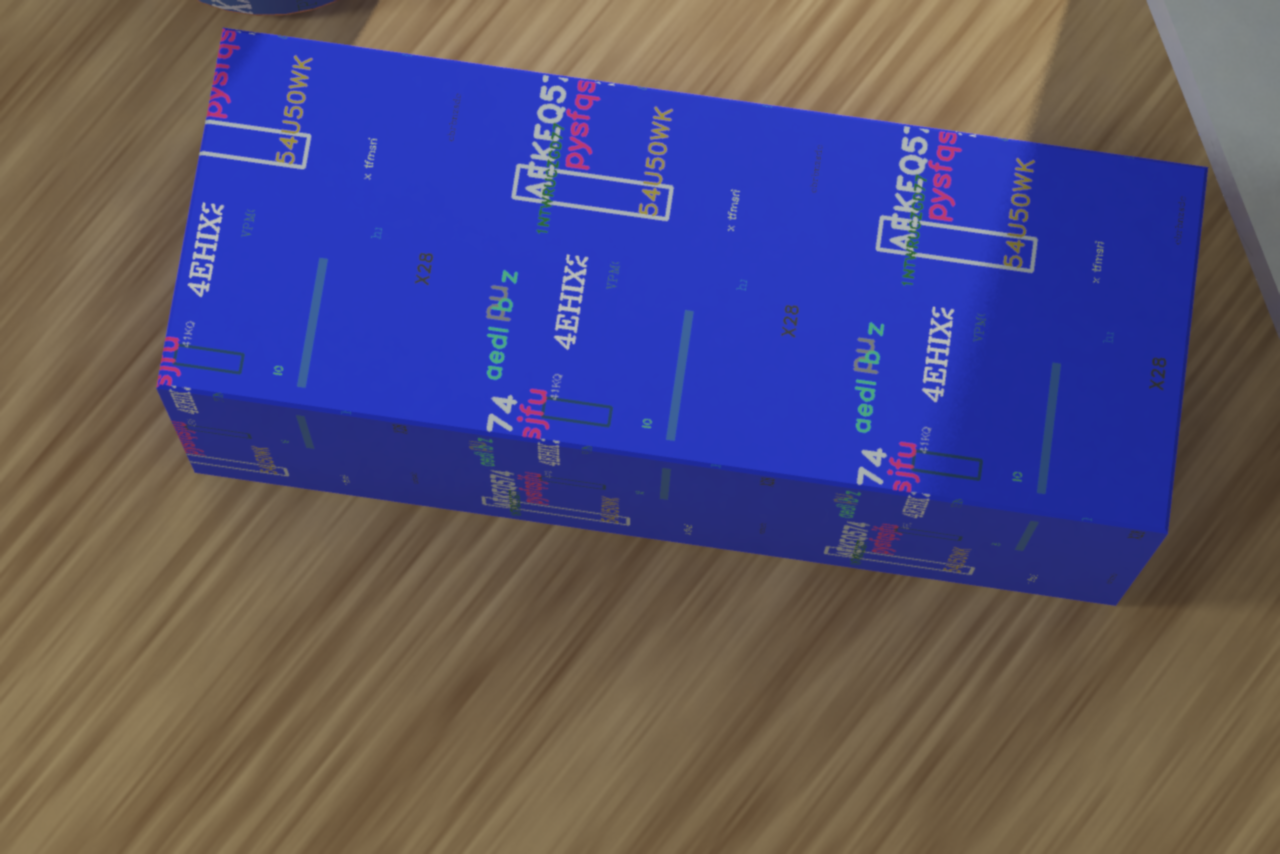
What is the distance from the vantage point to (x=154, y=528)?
770 mm

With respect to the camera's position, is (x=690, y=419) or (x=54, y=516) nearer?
(x=690, y=419)

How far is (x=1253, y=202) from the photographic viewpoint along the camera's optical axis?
778mm

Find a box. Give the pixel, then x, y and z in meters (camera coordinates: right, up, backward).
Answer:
[684, 317], at (0.009, 0.022, -0.708)

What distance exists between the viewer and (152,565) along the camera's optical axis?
768mm

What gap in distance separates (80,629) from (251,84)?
12.9 centimetres

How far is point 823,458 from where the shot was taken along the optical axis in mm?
701

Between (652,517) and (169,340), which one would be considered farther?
(652,517)

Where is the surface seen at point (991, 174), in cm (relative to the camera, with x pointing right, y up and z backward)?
(7.1, 5.1, -71.6)

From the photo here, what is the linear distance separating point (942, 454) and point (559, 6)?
0.162m

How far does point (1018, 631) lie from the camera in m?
0.767

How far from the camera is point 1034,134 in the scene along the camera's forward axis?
2.610 feet

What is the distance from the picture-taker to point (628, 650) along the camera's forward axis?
76.5 centimetres

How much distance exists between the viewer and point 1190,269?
0.712 m

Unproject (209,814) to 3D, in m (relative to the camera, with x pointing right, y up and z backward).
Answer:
(-0.092, -0.082, -0.755)

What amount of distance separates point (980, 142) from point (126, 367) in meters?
0.197

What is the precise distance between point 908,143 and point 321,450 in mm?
136

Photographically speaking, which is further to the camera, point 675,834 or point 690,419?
point 675,834
